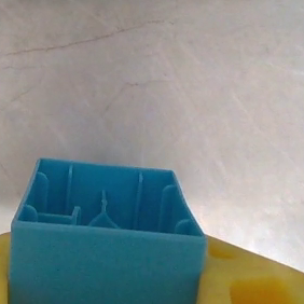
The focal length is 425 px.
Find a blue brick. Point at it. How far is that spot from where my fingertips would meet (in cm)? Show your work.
Where the fingertips would meet: pixel (101, 261), depth: about 9.3 cm
Blue brick: pixel (107, 256), depth: about 6.8 cm
Ahead = object depth - fingertip depth = 6.8 - 9.3 = -2.5 cm
Right of the fingertips: about 0.1 cm
Down from the fingertips: about -1.0 cm
Straight-line distance = sqrt(ahead^2 + right^2 + down^2) = sqrt((-2.5)^2 + 0.1^2 + (-1.0)^2) = 2.7 cm
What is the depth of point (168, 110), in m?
0.116
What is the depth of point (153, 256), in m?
0.068
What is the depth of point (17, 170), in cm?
11.6
